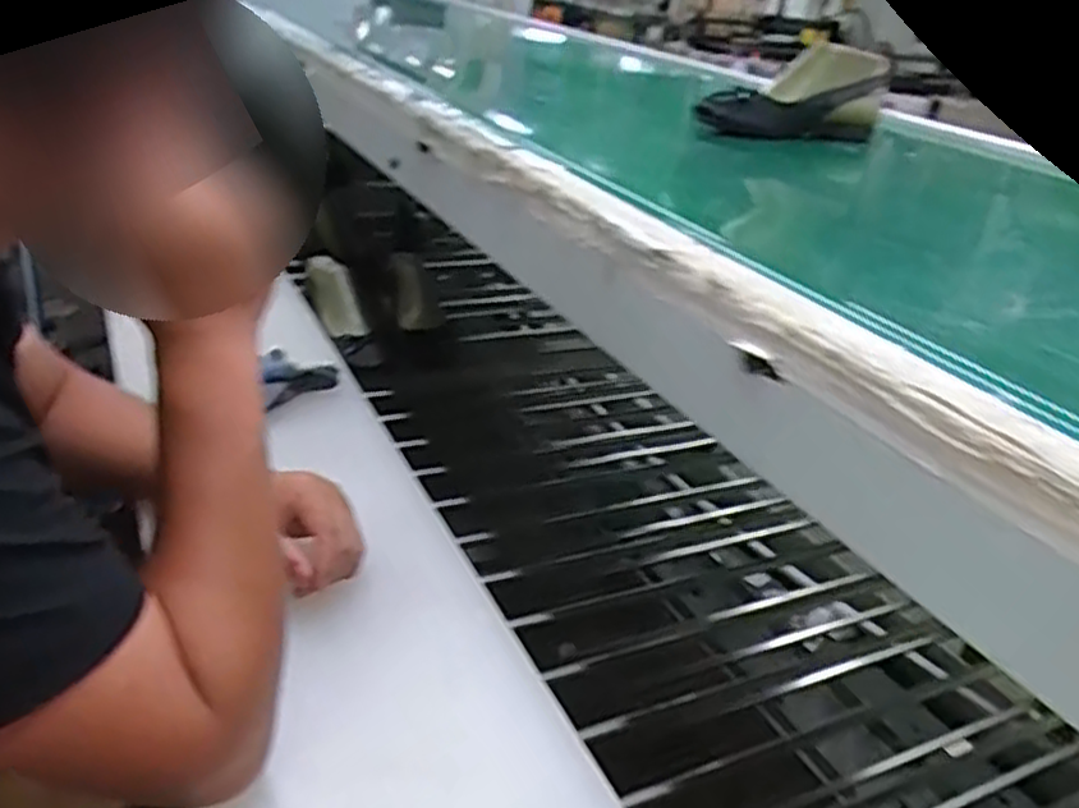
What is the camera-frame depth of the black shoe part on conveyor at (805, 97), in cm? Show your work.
Opposite edges: (695, 104), (880, 108)
Actual span parallel to the image plane ~ 22.0 cm
Span in pixels = sqrt((880 - 695)**2 + (108 - 104)**2) = 185 px
Focal length ~ 880 px
Depth = focal length * actual span / span in pixels = 880 * 22.0 / 185 = 104.6 cm
